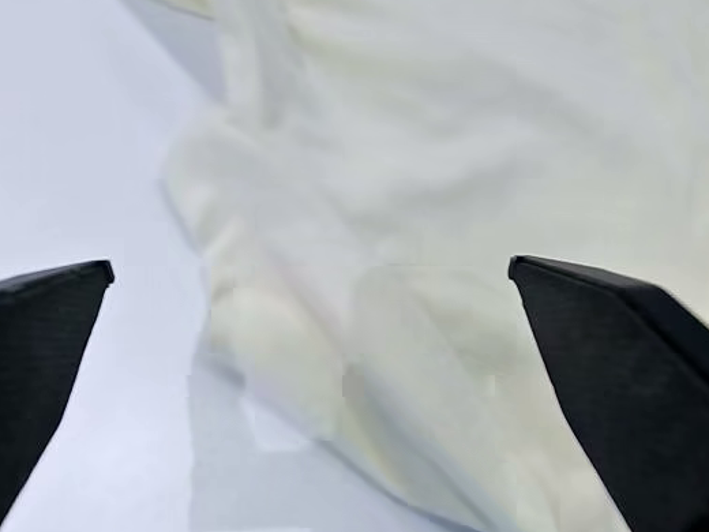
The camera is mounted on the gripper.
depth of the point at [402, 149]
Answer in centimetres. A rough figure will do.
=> Approximately 19 cm
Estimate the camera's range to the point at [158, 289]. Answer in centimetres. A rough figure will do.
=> Approximately 16 cm
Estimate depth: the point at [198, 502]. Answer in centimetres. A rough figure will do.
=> Approximately 14 cm
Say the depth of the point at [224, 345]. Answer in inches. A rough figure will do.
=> Approximately 6 in
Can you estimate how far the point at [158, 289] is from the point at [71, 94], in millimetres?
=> Approximately 103 mm
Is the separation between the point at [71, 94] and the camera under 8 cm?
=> No
